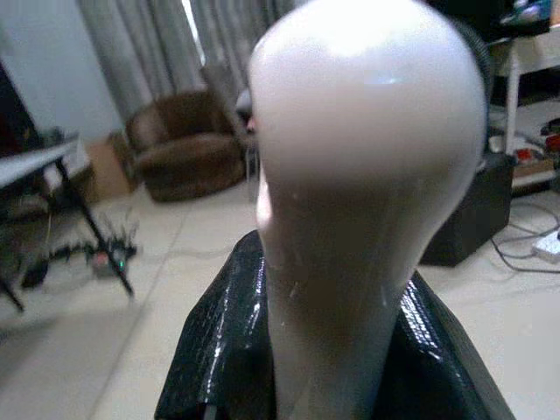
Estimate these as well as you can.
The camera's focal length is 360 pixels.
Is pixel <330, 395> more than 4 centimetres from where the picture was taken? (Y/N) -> Y
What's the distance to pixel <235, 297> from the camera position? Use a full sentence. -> Pixel <235, 297> has a depth from the camera of 6.1 centimetres.
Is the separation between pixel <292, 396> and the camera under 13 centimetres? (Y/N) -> Y
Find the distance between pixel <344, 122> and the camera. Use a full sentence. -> Pixel <344, 122> sits 4.9 centimetres from the camera.
